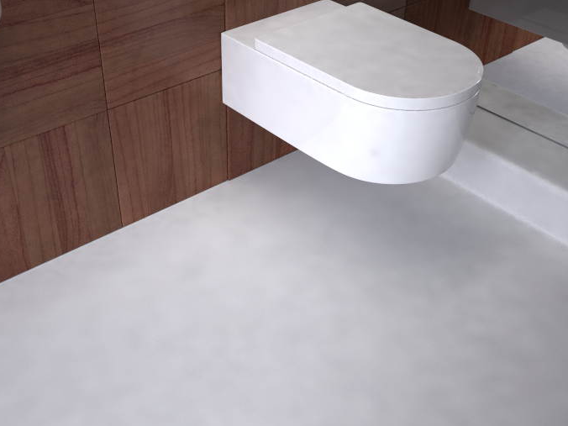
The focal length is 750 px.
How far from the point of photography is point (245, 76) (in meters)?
1.66

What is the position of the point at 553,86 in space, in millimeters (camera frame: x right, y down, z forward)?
(640, -300, 1811)

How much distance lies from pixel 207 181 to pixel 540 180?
0.79 metres

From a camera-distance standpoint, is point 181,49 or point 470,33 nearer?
point 181,49

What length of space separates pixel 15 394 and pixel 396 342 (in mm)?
735

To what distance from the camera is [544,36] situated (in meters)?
1.78

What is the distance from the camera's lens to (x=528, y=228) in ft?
5.91

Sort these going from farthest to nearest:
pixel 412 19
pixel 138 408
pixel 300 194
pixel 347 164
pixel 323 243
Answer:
pixel 412 19 > pixel 300 194 > pixel 323 243 > pixel 347 164 > pixel 138 408

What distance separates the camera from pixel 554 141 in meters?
1.88

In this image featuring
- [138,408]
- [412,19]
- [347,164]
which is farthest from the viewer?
[412,19]

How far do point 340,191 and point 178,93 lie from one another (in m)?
0.49

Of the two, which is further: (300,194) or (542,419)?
(300,194)

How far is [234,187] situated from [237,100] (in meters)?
0.27

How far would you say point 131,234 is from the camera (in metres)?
1.74

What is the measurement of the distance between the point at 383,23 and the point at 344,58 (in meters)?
0.21

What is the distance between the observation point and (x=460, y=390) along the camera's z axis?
1401 mm

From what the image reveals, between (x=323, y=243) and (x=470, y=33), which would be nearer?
(x=323, y=243)

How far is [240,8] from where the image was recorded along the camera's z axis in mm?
1669

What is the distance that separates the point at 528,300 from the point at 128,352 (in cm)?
84

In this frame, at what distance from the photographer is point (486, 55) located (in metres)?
1.92

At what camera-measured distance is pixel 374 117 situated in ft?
4.66

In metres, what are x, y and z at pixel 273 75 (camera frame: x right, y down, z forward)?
(-0.02, -0.29, 1.58)

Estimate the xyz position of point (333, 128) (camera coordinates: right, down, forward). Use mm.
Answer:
(99, -168, 1499)
